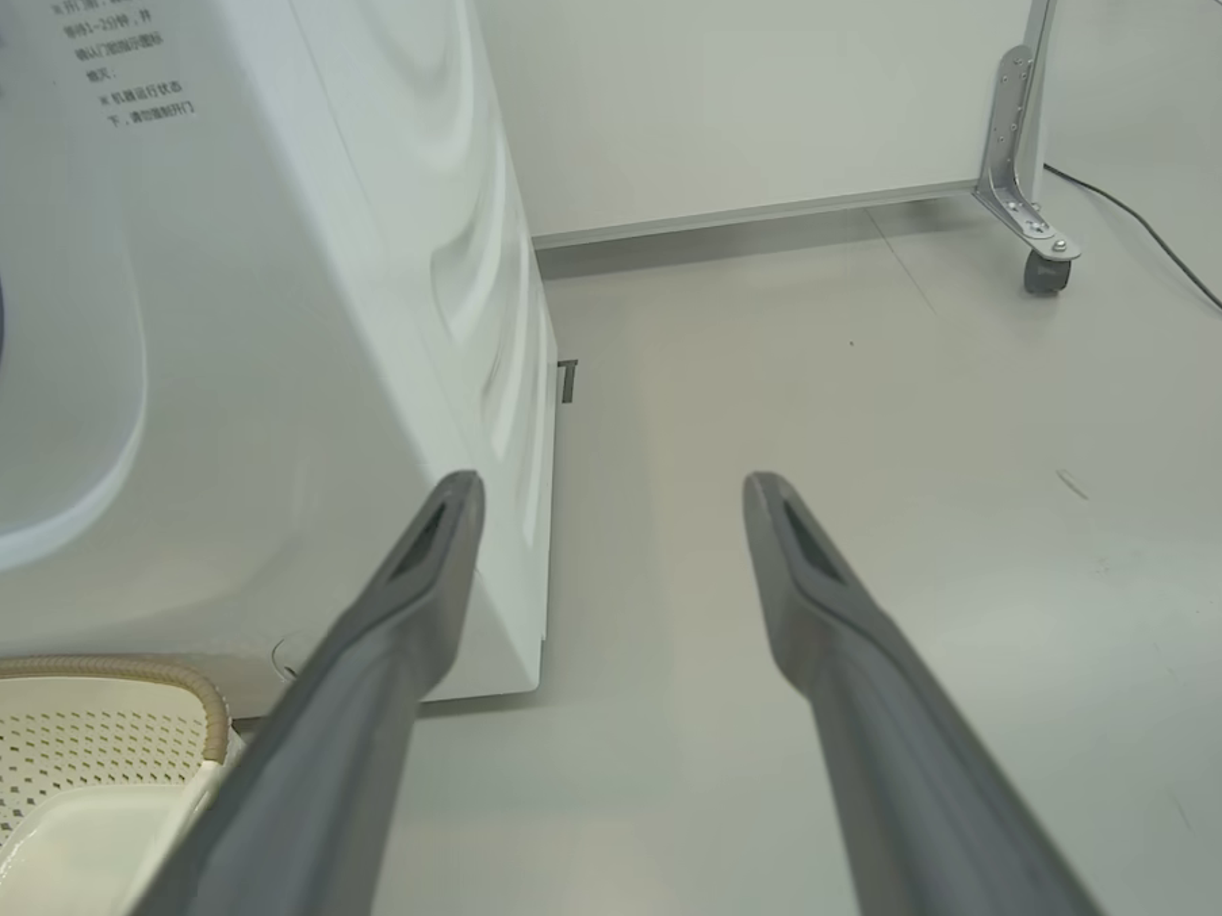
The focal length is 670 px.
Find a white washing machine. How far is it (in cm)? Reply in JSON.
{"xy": [205, 334], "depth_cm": 25.1}
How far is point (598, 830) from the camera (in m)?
0.41
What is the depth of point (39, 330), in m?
0.27
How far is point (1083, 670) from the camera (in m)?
0.44
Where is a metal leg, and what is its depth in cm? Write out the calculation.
Location: (999, 192)
Endpoints: (996, 89), (1044, 294)
Apparent size = √((1044 − 996)² + (294 − 89)²) = 211 px
True size ≈ 23.4 cm
Distance from the camera = focal length × true size / apparent size = 670 × 23.4 / 211 = 74.3 cm
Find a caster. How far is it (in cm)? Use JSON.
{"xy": [1048, 271], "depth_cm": 71.8}
